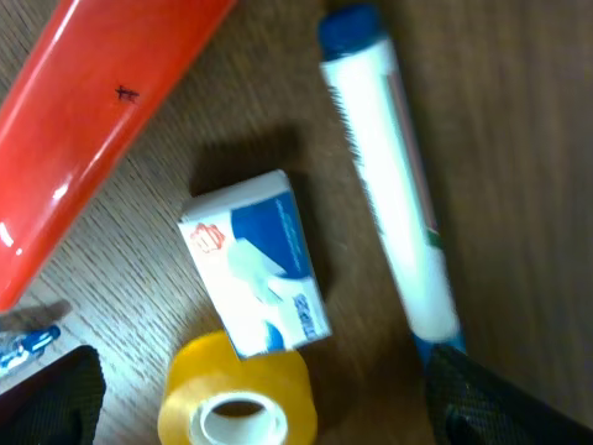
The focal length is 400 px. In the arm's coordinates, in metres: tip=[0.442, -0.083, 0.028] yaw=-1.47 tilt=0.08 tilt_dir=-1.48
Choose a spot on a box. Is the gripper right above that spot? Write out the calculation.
Box: pixel (239, 224)
Going straight down, the gripper lands at: (259, 304)
Offset right in the picture ≈ -0.005 m
Offset up in the picture ≈ 0.026 m
Picture right, in the arm's axes = (cos(yaw), sin(yaw)) = (cos(-1.47), sin(-1.47)) = (0.101, -0.995)
Picture up, in the arm's axes = (-sin(yaw), cos(yaw)) = (0.995, 0.101)
Move = offset right × picture right + offset up × picture up = -0.005 × (0.101, -0.995) + 0.026 × (0.995, 0.101) = (0.025, 0.008) m
New position = tip + move = (0.442, -0.083) + (0.025, 0.008) = (0.467, -0.075) m
Distance to move = √(0.025² + 0.008²) = 0.026 m
Lined up (within 0.02 m)? 0.026 ≥ 0.02, so no
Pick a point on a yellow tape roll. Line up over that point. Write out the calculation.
Yellow tape roll: pixel (214, 381)
Going straight down, the gripper lands at: (259, 304)
Offset right in the picture ≈ -0.014 m
Offset up in the picture ≈ -0.028 m
Picture right, in the arm's axes = (cos(yaw), sin(yaw)) = (cos(-1.47), sin(-1.47)) = (0.101, -0.995)
Picture up, in the arm's axes = (-sin(yaw), cos(yaw)) = (0.995, 0.101)
Move = offset right × picture right + offset up × picture up = -0.014 × (0.101, -0.995) + (-0.028) × (0.995, 0.101) = (-0.029, 0.011) m
New position = tip + move = (0.442, -0.083) + (-0.029, 0.011) = (0.413, -0.072) m
Distance to move = √((-0.029)² + 0.011²) = 0.031 m
Lined up to begin with (within 0.02 m)? 0.031 ≥ 0.02, so no
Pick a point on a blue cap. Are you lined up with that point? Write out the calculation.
Blue cap: pixel (349, 30)
Going straight down, the gripper lands at: (259, 304)
Offset right in the picture ≈ 0.020 m
Offset up in the picture ≈ 0.072 m
Picture right, in the arm's axes = (cos(yaw), sin(yaw)) = (cos(-1.47), sin(-1.47)) = (0.101, -0.995)
Picture up, in the arm's axes = (-sin(yaw), cos(yaw)) = (0.995, 0.101)
Move = offset right × picture right + offset up × picture up = 0.020 × (0.101, -0.995) + 0.072 × (0.995, 0.101) = (0.074, -0.013) m
New position = tip + move = (0.442, -0.083) + (0.074, -0.013) = (0.516, -0.096) m
Distance to move = √(0.074² + (-0.013)²) = 0.075 m
Lined up (within 0.02 m)? 0.075 ≥ 0.02, so no
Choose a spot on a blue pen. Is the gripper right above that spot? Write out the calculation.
Blue pen: pixel (0, 354)
Going straight down, the gripper lands at: (259, 304)
Offset right in the picture ≈ -0.084 m
Offset up in the picture ≈ -0.023 m
Picture right, in the arm's axes = (cos(yaw), sin(yaw)) = (cos(-1.47), sin(-1.47)) = (0.101, -0.995)
Picture up, in the arm's axes = (-sin(yaw), cos(yaw)) = (0.995, 0.101)
Move = offset right × picture right + offset up × picture up = -0.084 × (0.101, -0.995) + (-0.023) × (0.995, 0.101) = (-0.031, 0.081) m
New position = tip + move = (0.442, -0.083) + (-0.031, 0.081) = (0.411, -0.002) m
Distance to move = √((-0.031)² + 0.081²) = 0.087 m
Lined up (within 0.02 m)? 0.087 ≥ 0.02, so no
